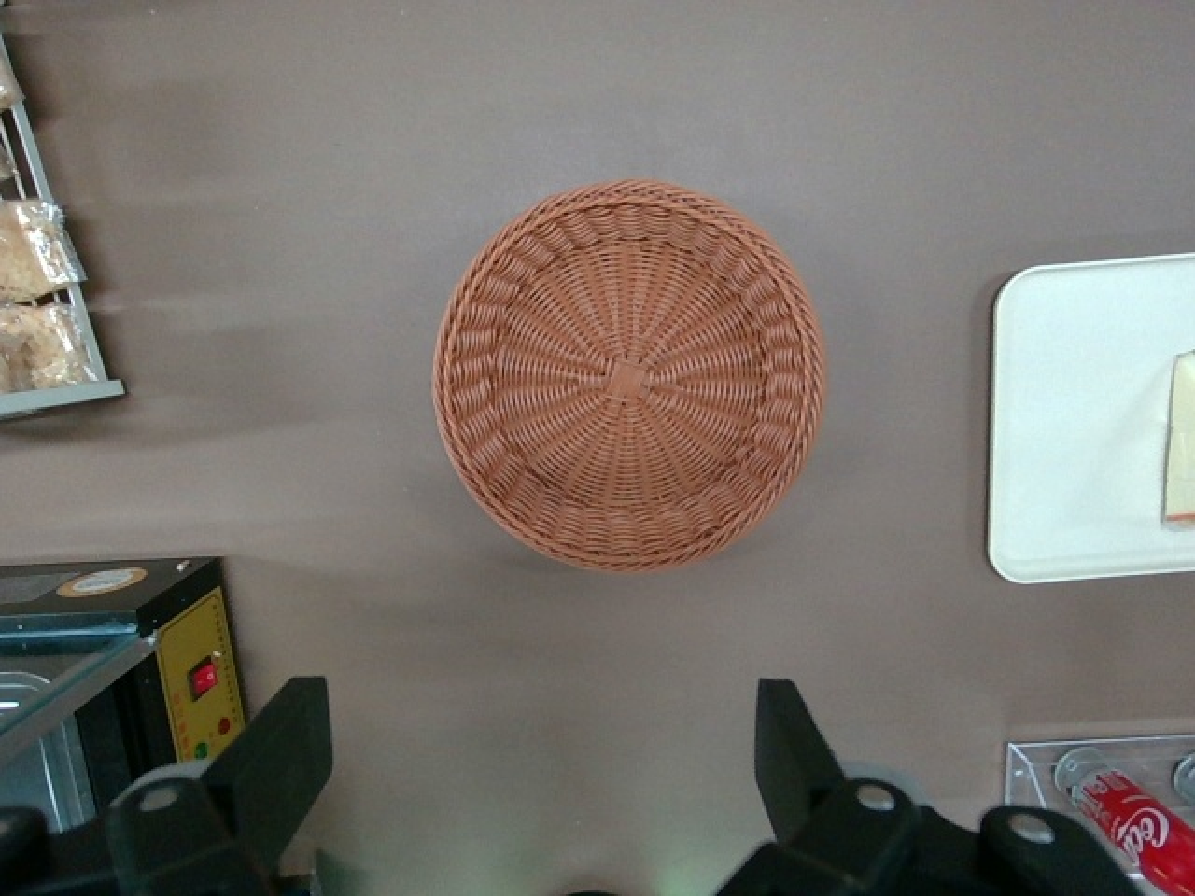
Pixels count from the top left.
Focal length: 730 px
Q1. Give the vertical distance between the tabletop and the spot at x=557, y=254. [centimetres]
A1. It's 2.1 cm up.

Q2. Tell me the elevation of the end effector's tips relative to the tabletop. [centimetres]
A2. I'd estimate 44.7 cm.

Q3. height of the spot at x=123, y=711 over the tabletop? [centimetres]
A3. Its height is 13.6 cm.

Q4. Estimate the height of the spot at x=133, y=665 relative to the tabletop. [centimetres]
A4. It's 13.7 cm up.

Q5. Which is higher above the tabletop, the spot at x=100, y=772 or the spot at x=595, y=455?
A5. It's the spot at x=100, y=772.

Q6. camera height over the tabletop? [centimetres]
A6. The camera is at 59.6 cm.

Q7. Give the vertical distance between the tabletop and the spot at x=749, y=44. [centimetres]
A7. It's 0.0 cm up.

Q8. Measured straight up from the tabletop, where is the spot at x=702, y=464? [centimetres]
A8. Its height is 1.7 cm.

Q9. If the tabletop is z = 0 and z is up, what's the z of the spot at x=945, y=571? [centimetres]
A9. It's 0.0 cm up.

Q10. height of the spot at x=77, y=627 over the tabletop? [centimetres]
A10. It's 12.3 cm up.

